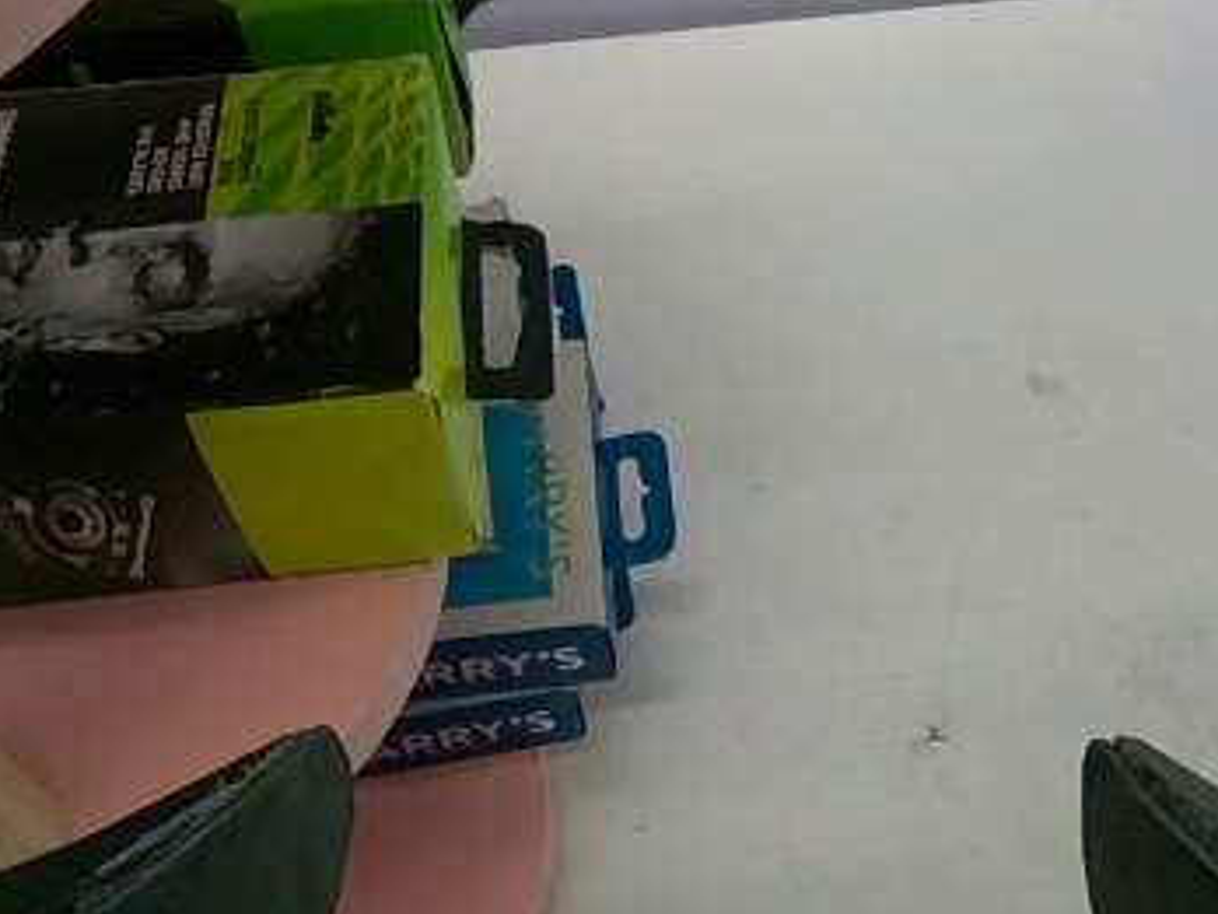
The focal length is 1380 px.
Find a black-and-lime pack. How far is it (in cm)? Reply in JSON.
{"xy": [131, 337], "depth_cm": 25.3}
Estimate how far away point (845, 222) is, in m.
0.624
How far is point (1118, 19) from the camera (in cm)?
70.2
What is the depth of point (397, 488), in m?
0.271
